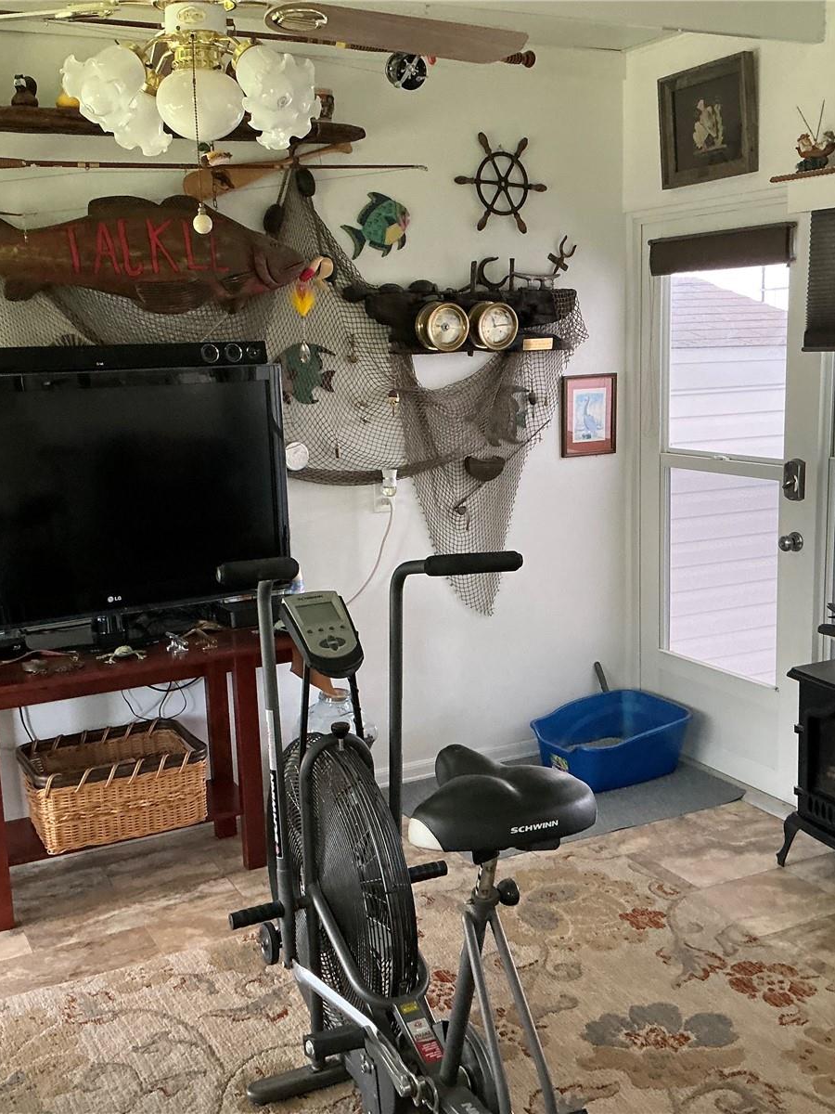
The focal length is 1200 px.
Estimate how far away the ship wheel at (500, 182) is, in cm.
421.0
